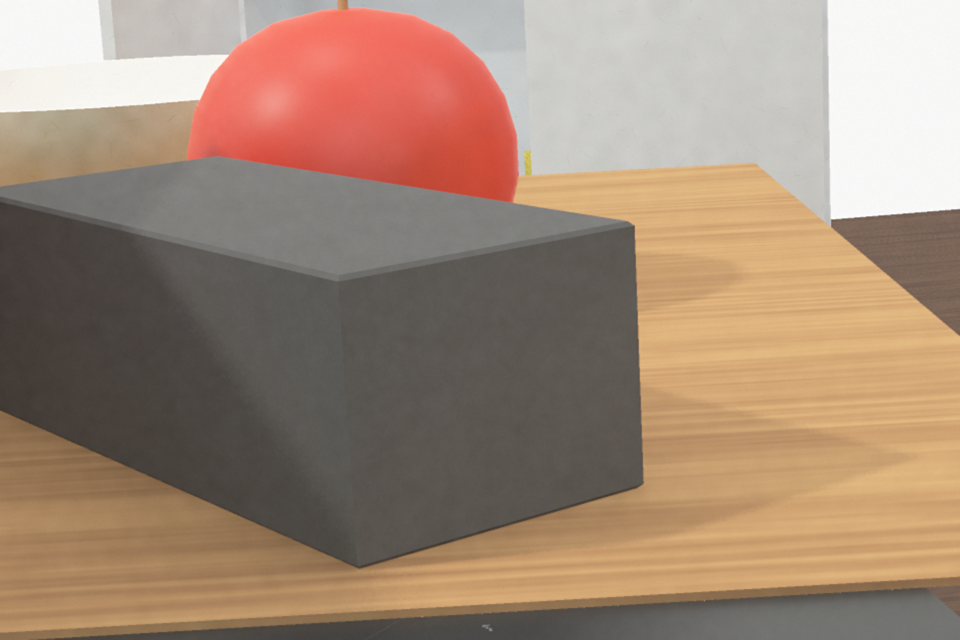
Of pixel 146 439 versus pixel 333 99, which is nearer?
pixel 146 439

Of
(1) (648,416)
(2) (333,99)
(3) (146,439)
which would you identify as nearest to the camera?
(3) (146,439)

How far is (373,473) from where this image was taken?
0.306m

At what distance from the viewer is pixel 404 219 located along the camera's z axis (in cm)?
34.4

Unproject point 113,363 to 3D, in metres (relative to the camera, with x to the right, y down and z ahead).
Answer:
(-0.068, 0.008, 0.365)

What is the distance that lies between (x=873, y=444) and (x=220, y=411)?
11.8 cm

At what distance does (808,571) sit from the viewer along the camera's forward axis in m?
0.296

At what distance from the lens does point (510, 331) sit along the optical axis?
0.318 meters

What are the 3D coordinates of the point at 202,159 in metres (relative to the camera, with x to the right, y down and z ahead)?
(-0.061, -0.035, 0.436)

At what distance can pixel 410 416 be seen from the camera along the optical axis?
30.8 centimetres

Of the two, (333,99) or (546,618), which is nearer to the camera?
(546,618)

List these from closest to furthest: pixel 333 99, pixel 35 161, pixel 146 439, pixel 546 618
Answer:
1. pixel 546 618
2. pixel 146 439
3. pixel 333 99
4. pixel 35 161

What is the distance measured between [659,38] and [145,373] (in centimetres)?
190.2

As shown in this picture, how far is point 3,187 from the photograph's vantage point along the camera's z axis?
0.409m

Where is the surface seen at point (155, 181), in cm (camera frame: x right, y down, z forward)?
(-6.7, -2.8, 40.6)

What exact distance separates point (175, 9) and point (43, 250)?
1.776m

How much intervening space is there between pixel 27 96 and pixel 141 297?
15.53 inches

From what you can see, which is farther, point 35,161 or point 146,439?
point 35,161

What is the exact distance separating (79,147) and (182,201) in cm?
21.4

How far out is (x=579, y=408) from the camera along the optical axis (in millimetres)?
329

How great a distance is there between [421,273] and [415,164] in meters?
0.146

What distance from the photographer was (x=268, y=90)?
17.80 inches

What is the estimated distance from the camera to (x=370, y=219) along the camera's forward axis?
0.346 meters
